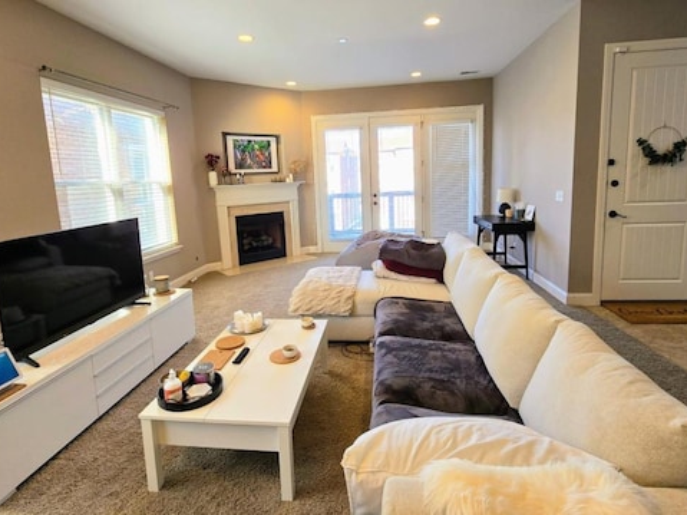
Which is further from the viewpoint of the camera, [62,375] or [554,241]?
[554,241]

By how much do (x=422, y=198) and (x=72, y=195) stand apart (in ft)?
16.4

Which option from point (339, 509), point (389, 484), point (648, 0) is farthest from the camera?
point (648, 0)

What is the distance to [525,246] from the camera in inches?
203

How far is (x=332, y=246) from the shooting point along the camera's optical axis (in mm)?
7377

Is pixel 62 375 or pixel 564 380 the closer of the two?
pixel 564 380

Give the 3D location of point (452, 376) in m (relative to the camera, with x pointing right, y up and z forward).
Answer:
(0.49, -0.53, 1.93)

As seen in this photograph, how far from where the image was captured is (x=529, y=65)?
16.5 feet

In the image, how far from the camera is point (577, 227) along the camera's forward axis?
13.3ft

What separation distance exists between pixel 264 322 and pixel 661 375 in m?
2.56

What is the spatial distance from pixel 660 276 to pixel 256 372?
3.93m

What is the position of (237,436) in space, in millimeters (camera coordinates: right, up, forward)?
(-441, -744, 1780)

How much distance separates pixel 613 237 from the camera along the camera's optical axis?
4.02 meters

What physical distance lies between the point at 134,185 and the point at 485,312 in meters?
4.06

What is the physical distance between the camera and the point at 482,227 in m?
5.59

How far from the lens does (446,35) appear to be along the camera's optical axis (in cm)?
451

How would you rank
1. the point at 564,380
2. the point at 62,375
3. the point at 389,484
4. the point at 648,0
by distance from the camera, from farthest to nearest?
the point at 648,0, the point at 62,375, the point at 564,380, the point at 389,484

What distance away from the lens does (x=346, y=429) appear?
2258mm

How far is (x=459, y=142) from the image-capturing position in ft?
22.7

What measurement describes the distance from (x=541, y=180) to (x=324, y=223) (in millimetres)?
3559

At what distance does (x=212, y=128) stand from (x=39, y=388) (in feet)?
15.6

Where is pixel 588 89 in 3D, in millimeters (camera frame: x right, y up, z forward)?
(2171, 1486, 3821)

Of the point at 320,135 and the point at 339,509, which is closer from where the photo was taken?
the point at 339,509
